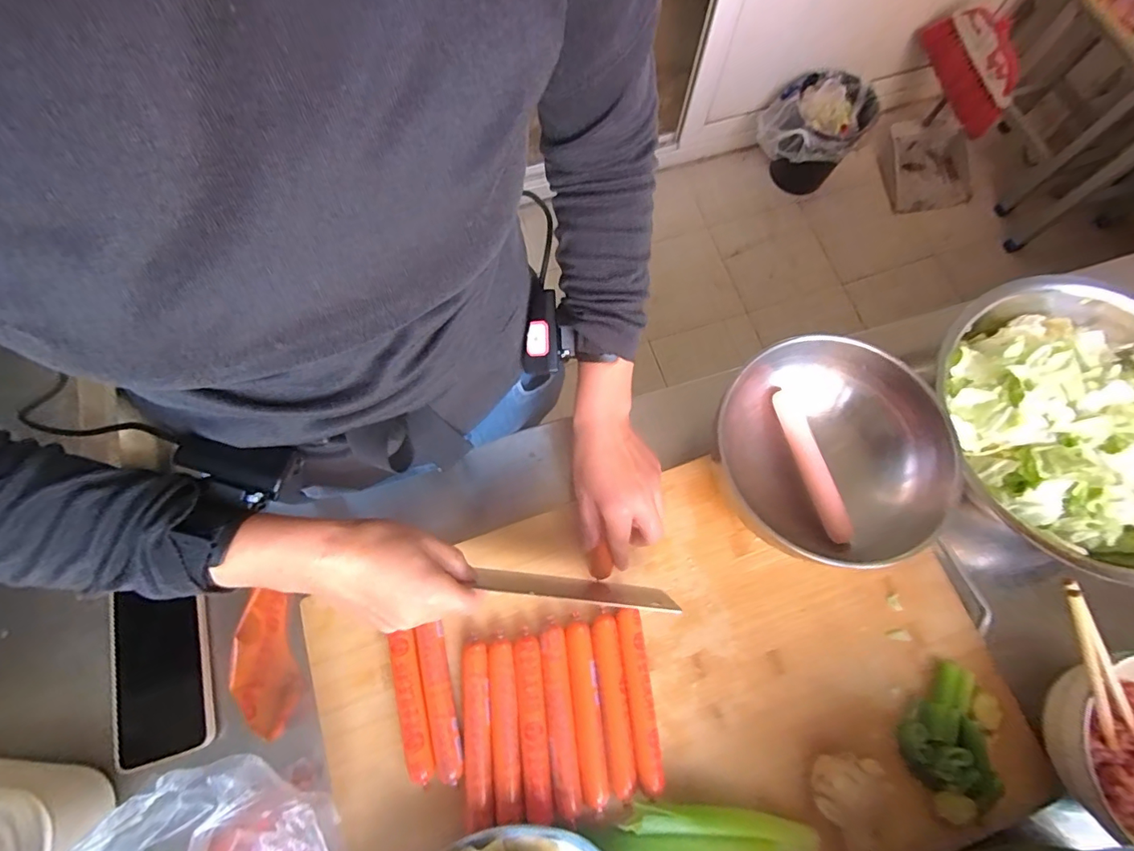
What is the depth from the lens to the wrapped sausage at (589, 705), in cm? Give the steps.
Edges: (574, 621), (598, 811)
Real size parallel to the image plane: about 15.7 cm
Size in the image = sqrt((598 - 574)^2 + (811 - 621)^2) = 192 px
Focal length: about 500 px
Distance = focal length * real size / size in the image = 500 * 15.7 / 192 = 40.9 cm
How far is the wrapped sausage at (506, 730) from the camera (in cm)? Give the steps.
Edges: (501, 639), (509, 823)
Real size parallel to the image plane: about 15.1 cm
Size in the image = sqrt((509 - 501)^2 + (823 - 639)^2) = 184 px
Distance = focal length * real size / size in the image = 500 * 15.1 / 184 = 41.0 cm
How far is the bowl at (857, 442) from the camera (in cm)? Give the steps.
Edges: (717, 451), (958, 451)
Real size parallel to the image plane: about 21.0 cm
Size in the image = 958 - 717 = 241 px
Distance = focal length * real size / size in the image = 500 * 21.0 / 241 = 43.6 cm
